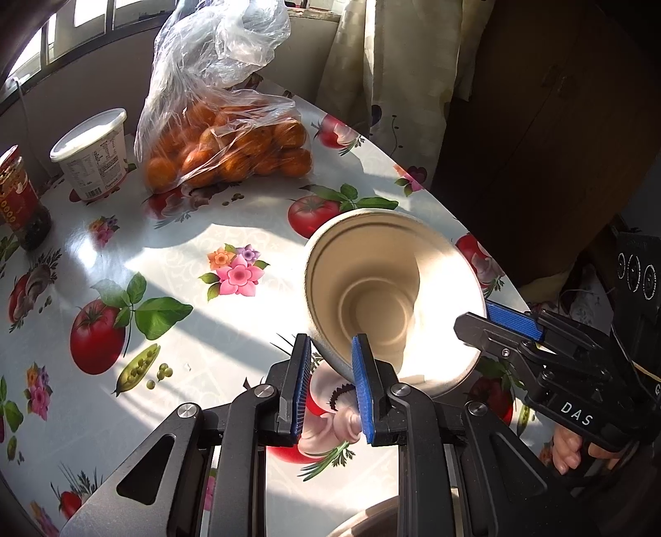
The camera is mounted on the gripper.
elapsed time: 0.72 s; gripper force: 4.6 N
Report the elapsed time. 0.72 s
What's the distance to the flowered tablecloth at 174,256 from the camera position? Estimated at 19.8 centimetres.
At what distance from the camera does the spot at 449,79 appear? Close to 31.3 centimetres.
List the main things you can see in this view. There is a table with a printed cloth, a clear plastic bag of orange fruit, a white tub with a lid, a jar with a red lid, a beige bowl, black gripper jaws with blue pads, a curtain and part of a person's hand.
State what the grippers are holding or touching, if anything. The black gripper on the right is holding the rim of a beige bowl, and one jaw of the gripper at the bottom overlaps the bowl's near edge without clearly gripping it.
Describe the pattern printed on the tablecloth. The tablecloth is white with printed tomatoes, pea pods, mushrooms, green leaves and colourful flowers.
